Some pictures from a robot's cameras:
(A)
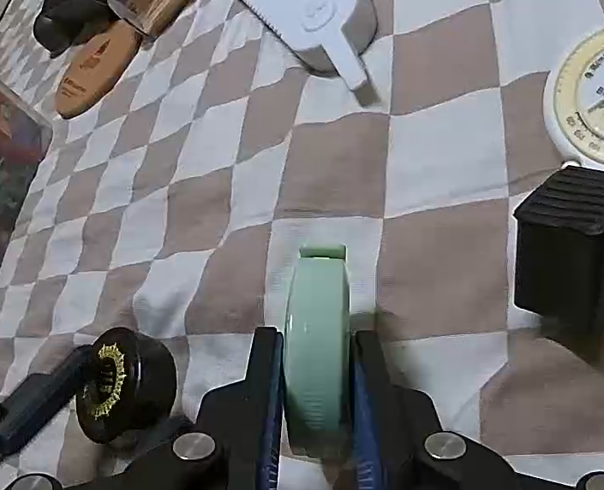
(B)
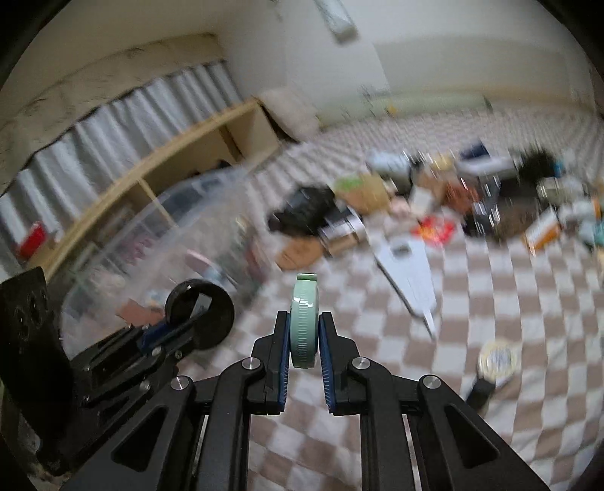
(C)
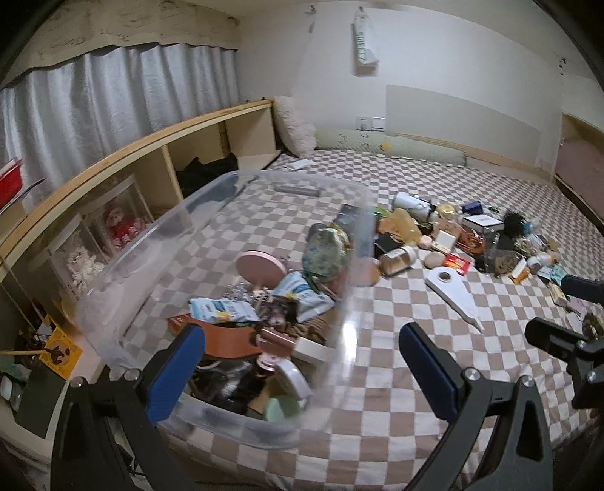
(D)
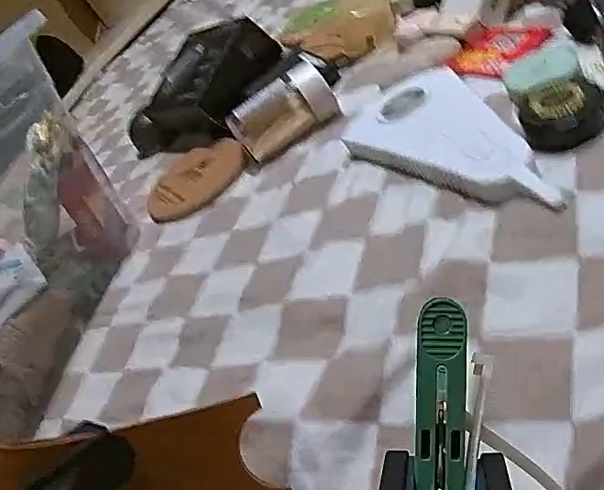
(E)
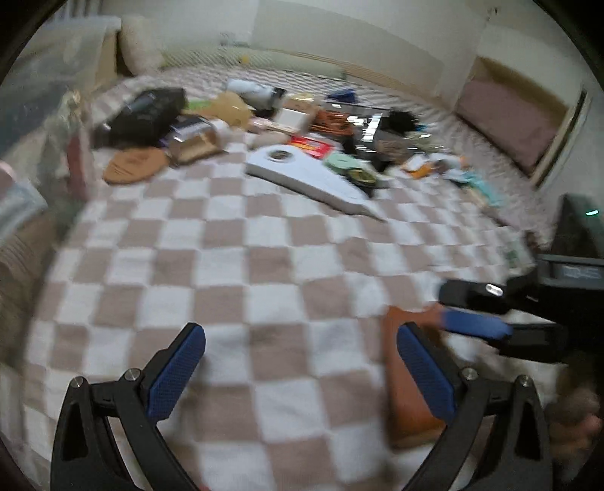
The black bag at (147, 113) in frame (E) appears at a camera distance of 0.234 m.
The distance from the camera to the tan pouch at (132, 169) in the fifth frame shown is 0.225 m.
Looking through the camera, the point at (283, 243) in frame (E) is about 0.204 m away.
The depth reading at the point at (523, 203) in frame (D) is 0.258 m.
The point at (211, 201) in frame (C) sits 0.366 m from the camera.
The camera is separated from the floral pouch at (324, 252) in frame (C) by 0.392 m.
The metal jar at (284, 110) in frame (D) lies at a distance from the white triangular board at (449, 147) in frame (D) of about 0.178 m.
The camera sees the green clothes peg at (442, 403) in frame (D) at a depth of 0.110 m.
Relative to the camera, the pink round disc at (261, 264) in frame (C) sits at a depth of 0.406 m.
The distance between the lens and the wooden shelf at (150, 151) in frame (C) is 0.384 m.
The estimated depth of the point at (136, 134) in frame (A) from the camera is 0.300 m.
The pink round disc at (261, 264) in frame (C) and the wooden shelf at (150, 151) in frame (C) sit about 0.350 m from each other.
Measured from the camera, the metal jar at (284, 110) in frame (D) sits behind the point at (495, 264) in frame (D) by 0.201 m.
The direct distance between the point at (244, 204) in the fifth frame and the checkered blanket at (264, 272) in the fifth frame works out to 0.089 m.
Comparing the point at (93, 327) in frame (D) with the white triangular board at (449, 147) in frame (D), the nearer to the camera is the white triangular board at (449, 147) in frame (D).
